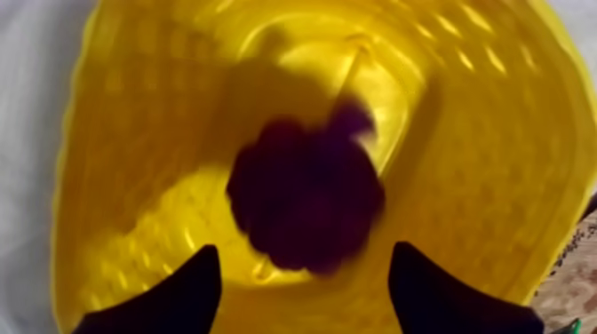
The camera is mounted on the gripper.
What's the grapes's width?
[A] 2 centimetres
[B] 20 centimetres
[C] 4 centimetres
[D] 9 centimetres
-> D
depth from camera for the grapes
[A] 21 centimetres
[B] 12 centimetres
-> A
